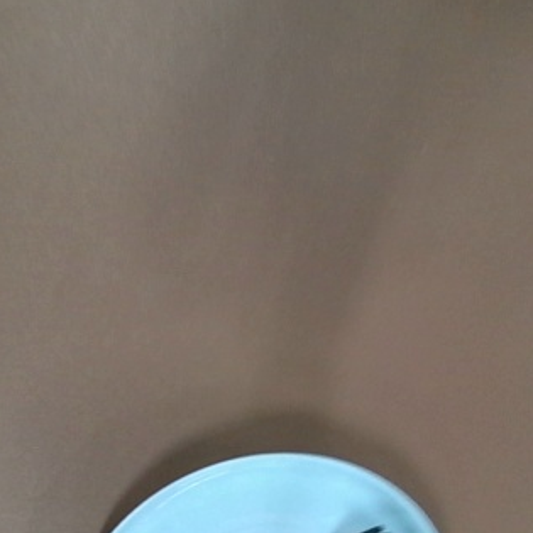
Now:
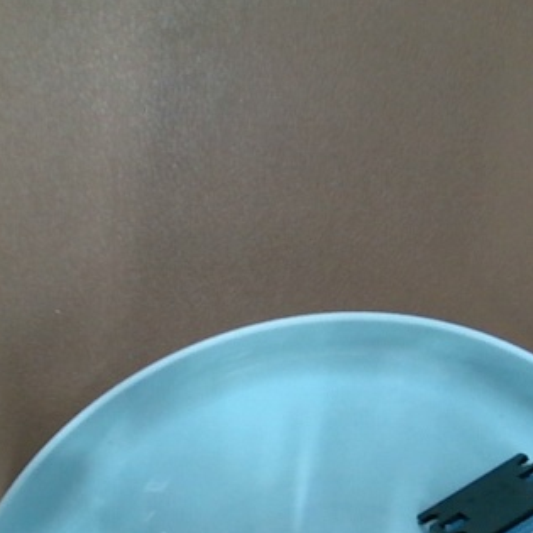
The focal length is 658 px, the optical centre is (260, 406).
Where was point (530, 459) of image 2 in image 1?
[381, 531]
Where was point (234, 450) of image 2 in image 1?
[235, 506]
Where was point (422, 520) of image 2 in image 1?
out of view
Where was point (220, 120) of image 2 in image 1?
[259, 342]
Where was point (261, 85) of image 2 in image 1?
[283, 328]
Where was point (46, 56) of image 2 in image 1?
[178, 298]
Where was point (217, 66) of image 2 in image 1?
[263, 316]
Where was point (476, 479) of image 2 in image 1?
out of view
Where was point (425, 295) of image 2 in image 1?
[345, 440]
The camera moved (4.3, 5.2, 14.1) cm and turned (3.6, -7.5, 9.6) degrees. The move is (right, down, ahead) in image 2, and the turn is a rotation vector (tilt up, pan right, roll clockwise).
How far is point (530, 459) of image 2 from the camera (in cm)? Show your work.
In image 1: (381, 531)
Lens distortion: small
Without the rotation = (381, 531) rotated by (-3.6, 7.5, -9.6) degrees = (499, 549)
Disparity in y = 549 - 459 = 90 px
Pixels from centre = 549 - 406 = 143 px
Depth = (focal length × move down - pixels from centre × move ahead) / disparity = (658 × 5.2 - 143 × 14.1) / 90 = (3421.6 - 2016.3) / 90 = 1405.3 / 90 = 15.6 cm
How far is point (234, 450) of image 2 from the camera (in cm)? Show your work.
In image 1: (235, 506)
Lens distortion: small
Without the rotation = (235, 506) rotated by (-3.6, 7.5, -9.6) degrees = (342, 545)
Disparity in x = 342 - 234 = 108 px
Pixels from centre = 342 - 260 = 82 px
Depth = (focal length × move right - pixels from centre × move ahead) / disparity = (658 × 4.3 - 82 × 14.1) / 108 = (2829.4 - 1156.2) / 108 = 1673.2 / 108 = 15.5 cm
